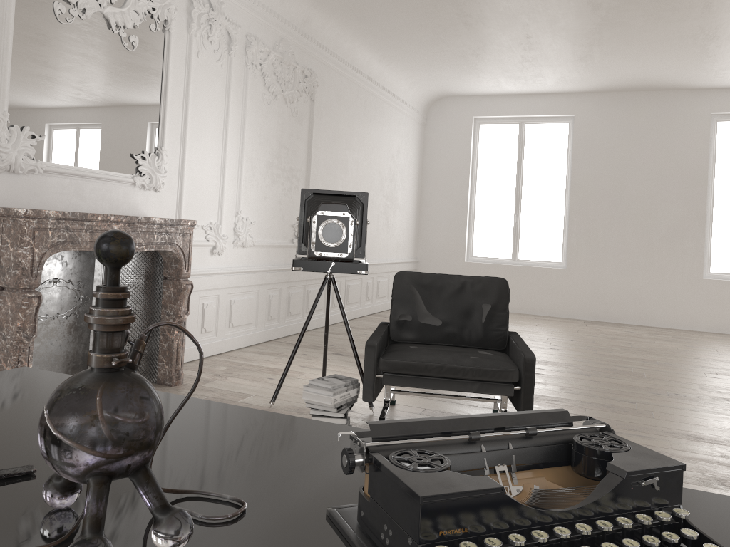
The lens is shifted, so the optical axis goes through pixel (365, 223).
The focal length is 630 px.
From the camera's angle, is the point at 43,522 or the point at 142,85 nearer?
the point at 43,522

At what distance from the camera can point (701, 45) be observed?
791cm

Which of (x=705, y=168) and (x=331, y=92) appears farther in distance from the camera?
(x=705, y=168)

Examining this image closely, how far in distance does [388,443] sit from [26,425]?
24.3 inches

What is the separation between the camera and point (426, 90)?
35.7 feet

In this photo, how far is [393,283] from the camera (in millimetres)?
4455

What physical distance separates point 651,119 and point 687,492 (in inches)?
414

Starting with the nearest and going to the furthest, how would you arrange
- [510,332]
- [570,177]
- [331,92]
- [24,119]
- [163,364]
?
[24,119] → [510,332] → [163,364] → [331,92] → [570,177]

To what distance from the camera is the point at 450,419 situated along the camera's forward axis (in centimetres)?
76

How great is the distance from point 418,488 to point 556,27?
25.5 ft

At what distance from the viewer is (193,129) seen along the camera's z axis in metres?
5.45

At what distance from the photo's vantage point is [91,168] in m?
4.43

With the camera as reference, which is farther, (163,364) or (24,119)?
(163,364)

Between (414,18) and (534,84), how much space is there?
351cm

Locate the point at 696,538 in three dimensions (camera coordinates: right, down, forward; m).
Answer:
(0.33, 0.32, 0.63)

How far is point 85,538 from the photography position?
1.82 feet

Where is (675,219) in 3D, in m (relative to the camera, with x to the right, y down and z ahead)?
(4.96, -0.07, 10.07)

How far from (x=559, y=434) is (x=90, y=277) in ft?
14.6

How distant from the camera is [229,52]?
19.2ft

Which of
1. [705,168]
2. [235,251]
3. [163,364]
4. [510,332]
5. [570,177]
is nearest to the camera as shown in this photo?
[510,332]

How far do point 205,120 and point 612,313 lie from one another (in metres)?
7.65

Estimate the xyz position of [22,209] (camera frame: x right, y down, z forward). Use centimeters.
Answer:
(-186, -7, 341)

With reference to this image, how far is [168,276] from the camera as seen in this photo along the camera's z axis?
15.4 ft
